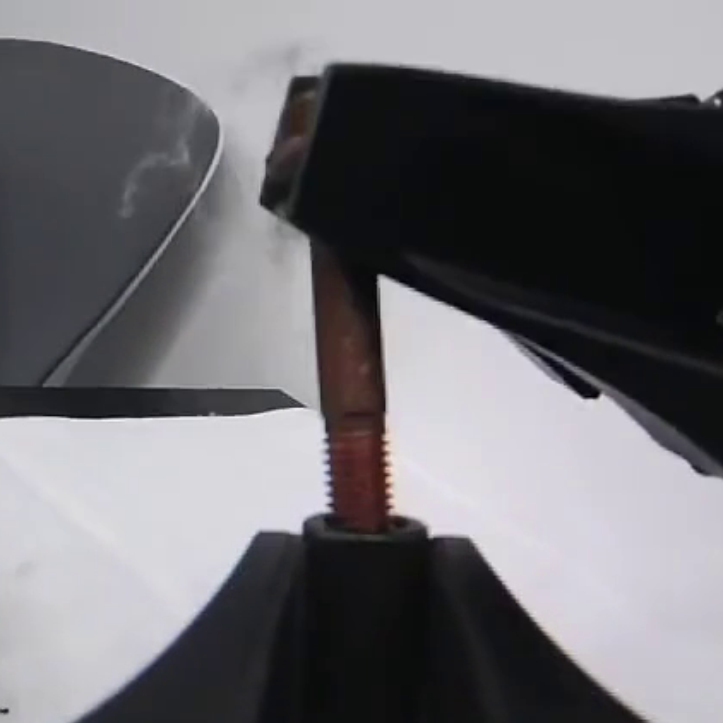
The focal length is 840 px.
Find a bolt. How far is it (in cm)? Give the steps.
Location: (350, 384)
Endpoints: (343, 262), (361, 531)
Apparent span = sqrt((361 - 343)^2 + (531 - 262)^2) = 270 px
Physical span: about 3.6 cm
Depth = focal length * physical span / apparent span = 840 * 3.6 / 270 = 11.2 cm
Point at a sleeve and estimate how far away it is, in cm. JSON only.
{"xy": [364, 660], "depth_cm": 10.7}
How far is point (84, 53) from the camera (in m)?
0.986
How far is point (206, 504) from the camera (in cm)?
54.1
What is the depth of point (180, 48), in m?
0.971
